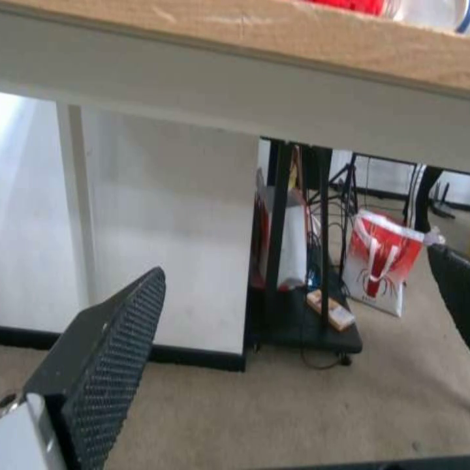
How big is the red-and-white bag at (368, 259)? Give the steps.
Actual size: about 26.8 cm
Edges: (347, 253), (409, 271)
Size in the image = sqrt((409 - 347)^2 + (271 - 253)^2) = 65 px
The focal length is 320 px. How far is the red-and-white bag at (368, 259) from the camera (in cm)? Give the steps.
Distance = focal length * actual size / size in the image = 320 * 26.8 / 65 = 131.9 cm
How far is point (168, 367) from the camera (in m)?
1.013
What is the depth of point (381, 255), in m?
1.374
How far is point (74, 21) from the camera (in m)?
0.171
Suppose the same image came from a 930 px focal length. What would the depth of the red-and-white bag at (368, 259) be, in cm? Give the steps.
Distance = focal length * actual size / size in the image = 930 * 26.8 / 65 = 383.4 cm
